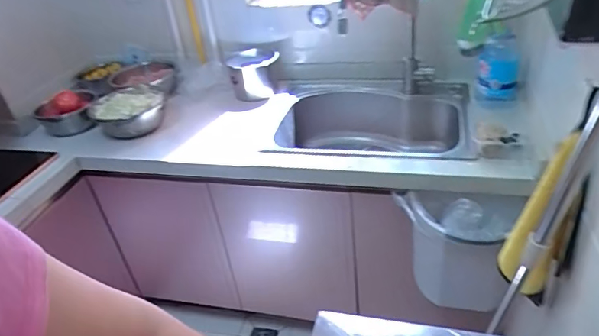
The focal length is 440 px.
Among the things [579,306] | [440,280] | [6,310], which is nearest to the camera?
[6,310]

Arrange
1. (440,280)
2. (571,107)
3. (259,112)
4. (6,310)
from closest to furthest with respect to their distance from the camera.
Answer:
(6,310) < (571,107) < (440,280) < (259,112)

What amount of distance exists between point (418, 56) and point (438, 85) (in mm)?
109

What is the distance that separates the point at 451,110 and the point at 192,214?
879 mm

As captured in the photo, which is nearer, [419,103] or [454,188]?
[454,188]

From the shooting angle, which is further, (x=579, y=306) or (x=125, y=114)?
(x=125, y=114)

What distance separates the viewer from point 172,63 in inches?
60.74

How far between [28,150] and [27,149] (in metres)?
0.012

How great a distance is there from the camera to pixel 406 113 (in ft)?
4.712

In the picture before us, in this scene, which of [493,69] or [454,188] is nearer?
[454,188]

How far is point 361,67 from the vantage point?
1399mm

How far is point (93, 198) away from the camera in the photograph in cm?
142.2

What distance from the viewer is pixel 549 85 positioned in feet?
3.215

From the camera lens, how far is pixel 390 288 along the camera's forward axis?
4.785ft

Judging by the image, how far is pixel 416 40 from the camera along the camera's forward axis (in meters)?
1.247

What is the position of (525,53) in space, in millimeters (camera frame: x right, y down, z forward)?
(562, -284, 1089)

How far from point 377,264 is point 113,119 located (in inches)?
37.10

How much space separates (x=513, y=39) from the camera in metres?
1.082

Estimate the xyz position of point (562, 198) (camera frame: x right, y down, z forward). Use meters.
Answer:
(0.382, 0.044, 0.635)

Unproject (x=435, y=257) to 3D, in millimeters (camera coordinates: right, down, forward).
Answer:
(323, 213, 1037)

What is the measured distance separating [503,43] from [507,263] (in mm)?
568

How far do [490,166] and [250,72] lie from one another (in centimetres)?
80.0

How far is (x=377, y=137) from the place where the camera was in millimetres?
1461
